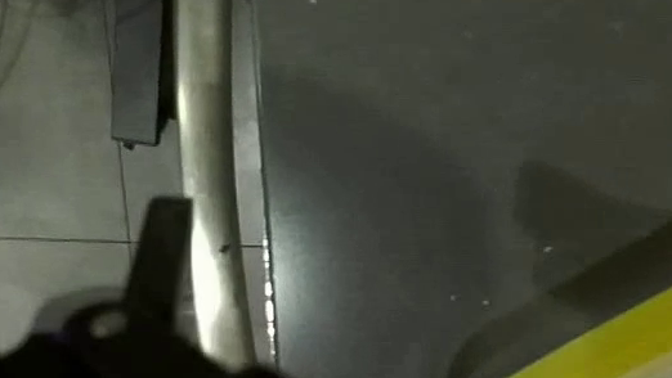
Question: What distance is the point at x=636, y=165 from the camera at?
Answer: ~30.1 centimetres.

Question: How far from the camera would you say the point at x=205, y=121 is?
Answer: ~41.3 centimetres.

Question: What distance separates the point at x=443, y=198 from the camera?
Answer: ~31.5 centimetres.

Question: Which is further off, the point at x=213, y=61 or the point at x=568, y=286?
Answer: The point at x=213, y=61.

